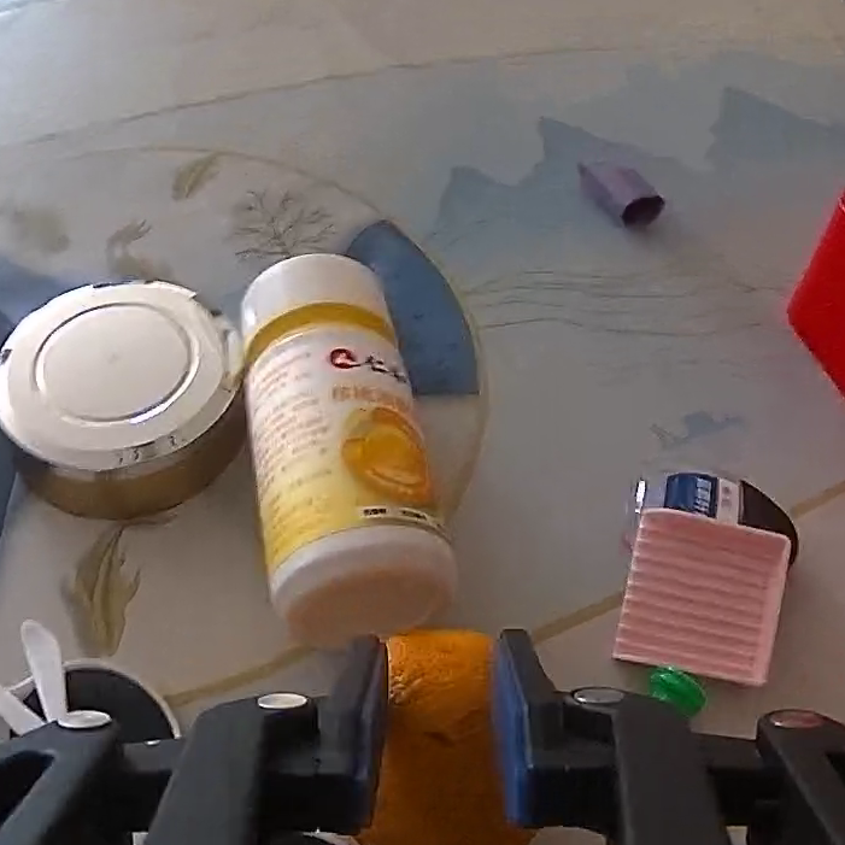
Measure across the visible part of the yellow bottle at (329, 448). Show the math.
True span ≈ 4.2 cm
Edge pixels: (254, 466), (419, 428)
Span in the image = √((419 - 254)² + (466 - 428)²) = 169 px
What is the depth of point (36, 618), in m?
0.22
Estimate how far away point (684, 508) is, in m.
0.25
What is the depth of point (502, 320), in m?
0.31
